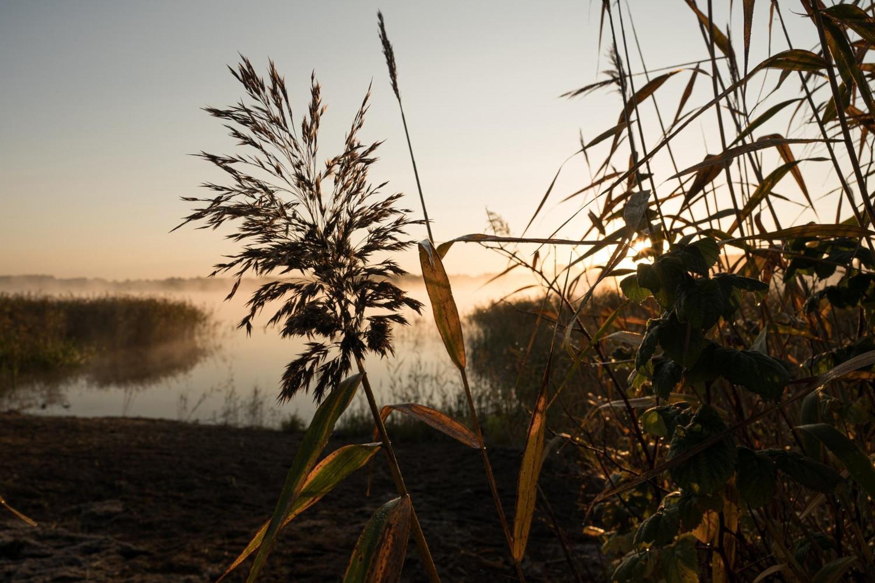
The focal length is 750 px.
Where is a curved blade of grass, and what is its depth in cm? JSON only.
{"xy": [768, 63], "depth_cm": 86.4}
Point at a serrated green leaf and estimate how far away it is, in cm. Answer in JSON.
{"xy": [705, 461], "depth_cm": 74.6}
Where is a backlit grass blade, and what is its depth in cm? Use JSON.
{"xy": [529, 472], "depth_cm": 78.3}
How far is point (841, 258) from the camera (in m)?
0.917
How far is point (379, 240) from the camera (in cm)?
90.4
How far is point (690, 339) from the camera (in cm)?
74.3
